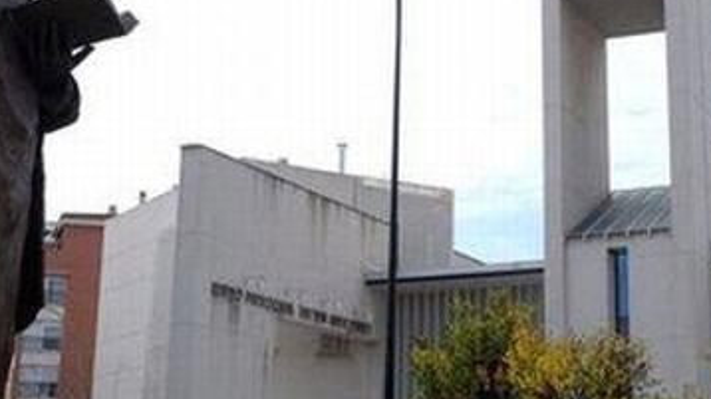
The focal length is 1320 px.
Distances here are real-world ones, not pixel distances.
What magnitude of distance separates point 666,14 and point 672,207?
486 cm

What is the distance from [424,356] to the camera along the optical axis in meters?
24.1

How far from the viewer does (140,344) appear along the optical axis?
37752 millimetres

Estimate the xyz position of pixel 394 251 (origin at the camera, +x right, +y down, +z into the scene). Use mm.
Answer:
(623, 810, 20829)

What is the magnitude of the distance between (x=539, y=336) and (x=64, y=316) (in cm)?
5483

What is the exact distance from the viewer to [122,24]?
652cm

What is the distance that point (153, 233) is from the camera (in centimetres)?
3772

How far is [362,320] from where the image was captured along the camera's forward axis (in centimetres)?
3821

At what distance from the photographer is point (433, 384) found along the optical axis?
939 inches

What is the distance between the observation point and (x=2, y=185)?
246 inches

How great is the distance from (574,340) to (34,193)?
61.9 feet

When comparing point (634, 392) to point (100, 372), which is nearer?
point (634, 392)

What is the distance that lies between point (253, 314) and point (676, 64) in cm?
1247

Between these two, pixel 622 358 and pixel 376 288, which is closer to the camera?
pixel 622 358

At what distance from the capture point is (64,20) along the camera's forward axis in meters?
6.50

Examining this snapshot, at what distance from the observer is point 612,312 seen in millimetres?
32261

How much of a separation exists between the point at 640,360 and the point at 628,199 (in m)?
11.7

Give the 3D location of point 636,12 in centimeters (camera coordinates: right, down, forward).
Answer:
(764, -510, 3536)

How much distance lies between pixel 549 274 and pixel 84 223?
49.5 m

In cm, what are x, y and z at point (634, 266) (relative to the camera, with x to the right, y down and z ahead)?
(686, 167, 3197)
